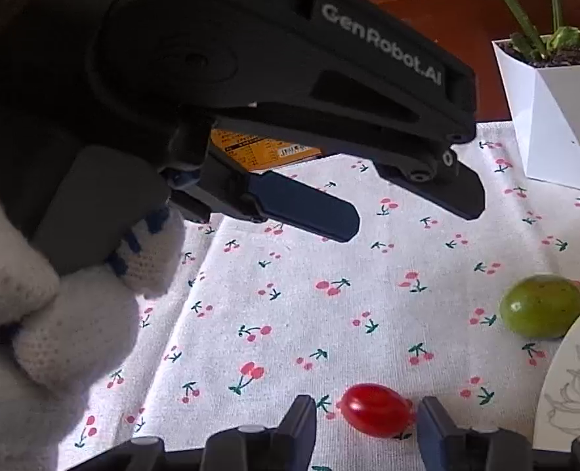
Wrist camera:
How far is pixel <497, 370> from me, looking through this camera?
17.8 cm
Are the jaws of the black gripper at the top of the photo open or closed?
Open, with nothing between them
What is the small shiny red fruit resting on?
It is resting on a white cloth with a cherry print.
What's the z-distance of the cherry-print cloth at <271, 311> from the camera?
25.0 cm
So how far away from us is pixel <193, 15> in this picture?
8.1 cm
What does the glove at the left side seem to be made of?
White knitted fabric
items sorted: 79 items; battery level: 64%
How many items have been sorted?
79 items
